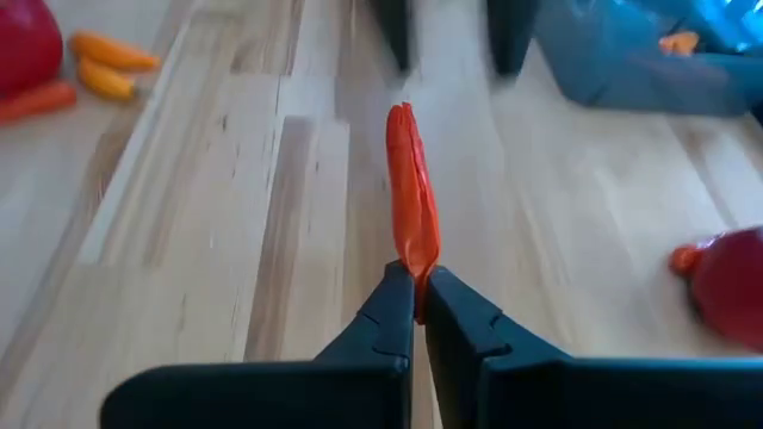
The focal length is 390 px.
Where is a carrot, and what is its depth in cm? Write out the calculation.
Position in the image: (414, 209)
Endpoints: (392, 215), (436, 211)
Span in pixels = √((436 − 392)² + (215 − 211)²) = 44 px
True span ≈ 1.2 cm
Depth = focal length × true span / span in pixels = 390 × 1.2 / 44 = 10.6 cm
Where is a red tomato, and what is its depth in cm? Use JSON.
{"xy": [30, 35], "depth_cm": 21.1}
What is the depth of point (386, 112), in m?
0.278
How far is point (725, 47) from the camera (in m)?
0.372
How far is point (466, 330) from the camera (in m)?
0.068
